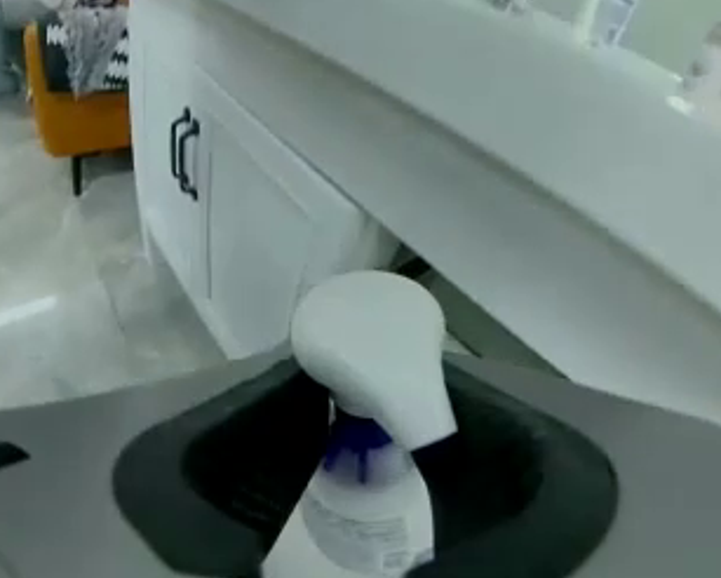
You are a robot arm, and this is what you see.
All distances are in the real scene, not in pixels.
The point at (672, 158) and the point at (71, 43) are 1.137 m apart.
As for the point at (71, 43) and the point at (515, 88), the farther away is the point at (71, 43).
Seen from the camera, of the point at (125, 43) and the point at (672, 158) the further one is the point at (125, 43).
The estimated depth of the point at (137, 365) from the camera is 0.780 m.
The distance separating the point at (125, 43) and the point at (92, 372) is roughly 0.829 m.
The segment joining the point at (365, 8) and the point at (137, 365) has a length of 0.892 m.
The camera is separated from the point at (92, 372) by 0.733 m.
